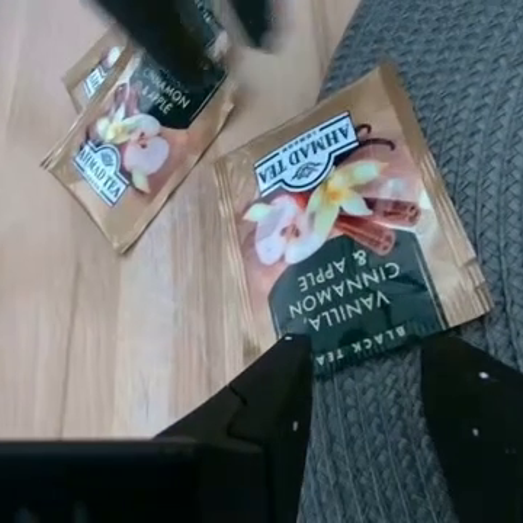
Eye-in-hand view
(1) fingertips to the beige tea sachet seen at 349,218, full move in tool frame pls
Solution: 0.3 cm to the left, 2.3 cm up, 2.6 cm forward
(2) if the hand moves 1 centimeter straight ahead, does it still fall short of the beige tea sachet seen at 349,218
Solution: yes
